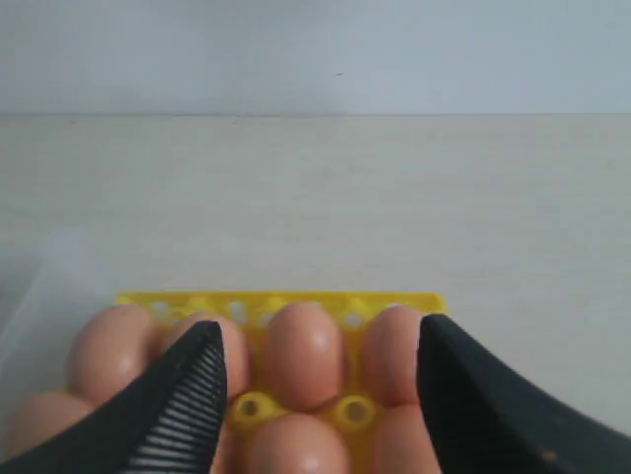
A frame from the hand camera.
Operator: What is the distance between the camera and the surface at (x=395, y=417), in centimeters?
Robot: 20.4 cm.
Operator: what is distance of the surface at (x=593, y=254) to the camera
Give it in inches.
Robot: 12.6 in.
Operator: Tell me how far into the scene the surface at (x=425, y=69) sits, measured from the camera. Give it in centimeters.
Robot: 40.8 cm.
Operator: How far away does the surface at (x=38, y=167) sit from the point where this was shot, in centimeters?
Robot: 43.7 cm.
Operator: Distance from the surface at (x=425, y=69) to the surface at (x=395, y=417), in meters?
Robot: 0.297 m.
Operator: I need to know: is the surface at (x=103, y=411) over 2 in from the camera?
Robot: Yes.
